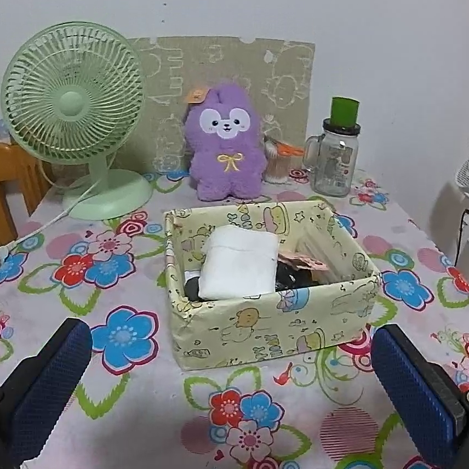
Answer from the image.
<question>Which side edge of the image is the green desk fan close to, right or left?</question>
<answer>Left.</answer>
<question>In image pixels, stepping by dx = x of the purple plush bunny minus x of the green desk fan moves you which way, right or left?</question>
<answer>Right.</answer>
